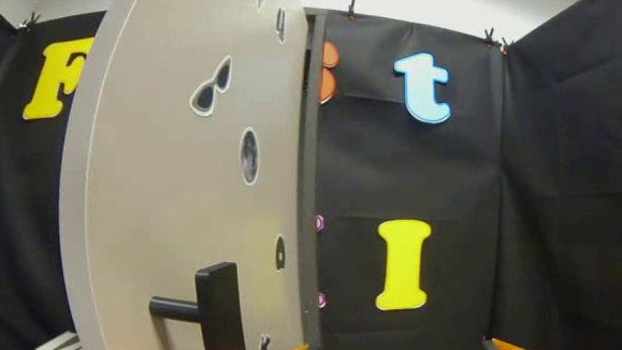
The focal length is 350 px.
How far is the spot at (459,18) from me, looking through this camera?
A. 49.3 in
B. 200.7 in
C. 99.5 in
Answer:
A. 49.3 in
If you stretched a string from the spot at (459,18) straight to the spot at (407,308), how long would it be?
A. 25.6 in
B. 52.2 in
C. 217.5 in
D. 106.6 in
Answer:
B. 52.2 in
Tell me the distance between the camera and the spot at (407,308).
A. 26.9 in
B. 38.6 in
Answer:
B. 38.6 in
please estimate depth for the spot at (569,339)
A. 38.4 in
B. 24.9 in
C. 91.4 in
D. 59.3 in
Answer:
B. 24.9 in
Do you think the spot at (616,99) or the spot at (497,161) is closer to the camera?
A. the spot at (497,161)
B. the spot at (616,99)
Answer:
B. the spot at (616,99)
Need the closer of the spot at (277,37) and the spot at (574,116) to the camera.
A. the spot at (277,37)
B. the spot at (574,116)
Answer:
A. the spot at (277,37)
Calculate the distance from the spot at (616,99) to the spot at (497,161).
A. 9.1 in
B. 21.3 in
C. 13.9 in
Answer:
B. 21.3 in
